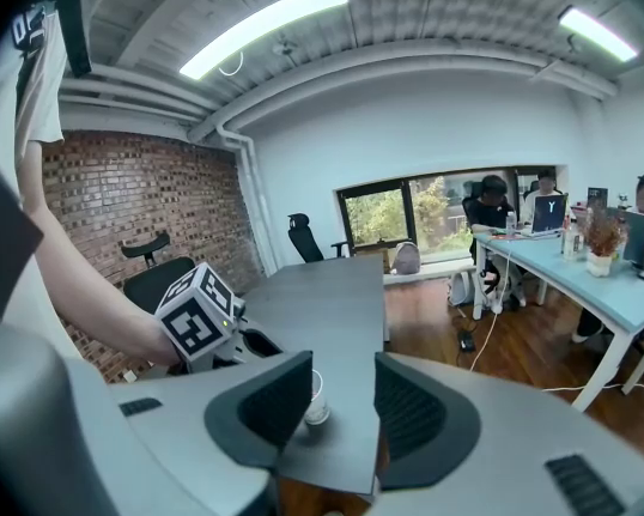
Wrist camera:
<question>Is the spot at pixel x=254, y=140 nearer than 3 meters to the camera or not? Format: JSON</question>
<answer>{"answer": true}</answer>
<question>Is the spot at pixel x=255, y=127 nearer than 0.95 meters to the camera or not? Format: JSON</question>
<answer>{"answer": false}</answer>
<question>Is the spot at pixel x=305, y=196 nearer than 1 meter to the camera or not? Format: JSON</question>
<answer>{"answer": false}</answer>
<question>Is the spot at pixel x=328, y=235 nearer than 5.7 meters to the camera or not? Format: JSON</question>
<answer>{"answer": true}</answer>
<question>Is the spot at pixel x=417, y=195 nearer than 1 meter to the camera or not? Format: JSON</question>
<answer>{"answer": false}</answer>
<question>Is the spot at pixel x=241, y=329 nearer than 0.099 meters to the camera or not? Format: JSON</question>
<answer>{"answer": false}</answer>
